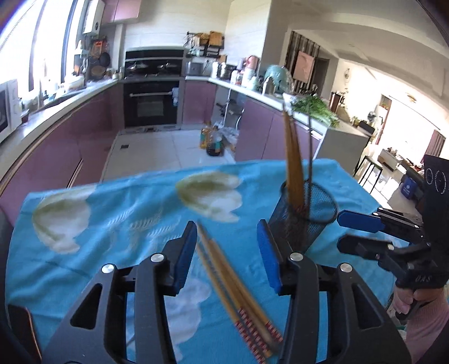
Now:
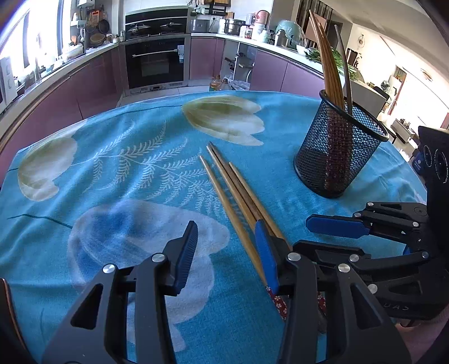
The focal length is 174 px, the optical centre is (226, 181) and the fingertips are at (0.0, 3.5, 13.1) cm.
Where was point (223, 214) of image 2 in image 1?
[207, 276]
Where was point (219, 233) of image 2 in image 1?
[204, 289]
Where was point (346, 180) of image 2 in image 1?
[303, 246]
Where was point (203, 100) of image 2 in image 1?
[192, 178]
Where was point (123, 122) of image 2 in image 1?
[129, 196]
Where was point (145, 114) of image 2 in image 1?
[145, 191]
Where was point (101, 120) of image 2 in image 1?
[109, 190]
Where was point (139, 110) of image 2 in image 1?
[140, 185]
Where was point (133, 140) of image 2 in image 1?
[139, 216]
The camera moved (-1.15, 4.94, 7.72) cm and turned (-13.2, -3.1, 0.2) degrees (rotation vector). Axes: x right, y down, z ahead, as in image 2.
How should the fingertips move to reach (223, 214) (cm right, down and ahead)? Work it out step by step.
Same point in image 1: (207, 276)
Lens distortion: too large to triangulate
Depth ≈ 15.8 cm
Right of the camera = (x − centre x) × depth / focal length = (223 − 226) × 15.8 / 174 = -0.3 cm
Down from the camera = (y − centre y) × depth / focal length = (214 − 181) × 15.8 / 174 = 3.0 cm
From the fingertips = (right, down, depth) − fingertips = (-0.3, 3.0, 15.8) − (0.0, 3.5, 13.1) = (-0.3, -0.5, 2.7) cm
Between the fingers? no
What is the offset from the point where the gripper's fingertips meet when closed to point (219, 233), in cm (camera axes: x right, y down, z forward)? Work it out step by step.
Same point in image 1: (204, 289)
Lens distortion: too large to triangulate
Depth ≈ 14.5 cm
Right of the camera ≈ -0.6 cm
Down from the camera ≈ 4.5 cm
From the fingertips = (right, down, depth) − fingertips = (-0.6, 4.5, 14.5) − (0.0, 3.5, 13.1) = (-0.6, 1.0, 1.4) cm
Between the fingers? maybe
